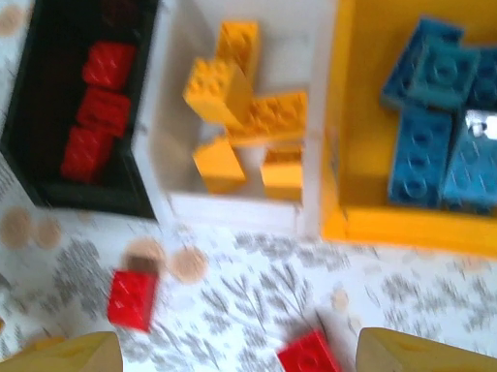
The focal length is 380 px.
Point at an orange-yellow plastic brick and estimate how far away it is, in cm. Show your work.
Position in the image: (219, 92)
Endpoints: (213, 121), (223, 60)
Apparent span = √((223 - 213)² + (121 - 60)²) = 62 px
Actual span ≈ 4.4 cm
Depth = focal length × actual span / apparent span = 380 × 4.4 / 62 = 27.0 cm
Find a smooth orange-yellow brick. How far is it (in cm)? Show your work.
Position in the image: (238, 44)
Endpoints: (217, 47), (259, 54)
Apparent span = √((259 - 217)² + (54 - 47)²) = 43 px
Actual span ≈ 3.4 cm
Depth = focal length × actual span / apparent span = 380 × 3.4 / 43 = 30.0 cm
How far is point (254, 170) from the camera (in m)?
0.300
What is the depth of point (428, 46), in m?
0.233
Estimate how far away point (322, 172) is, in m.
0.212
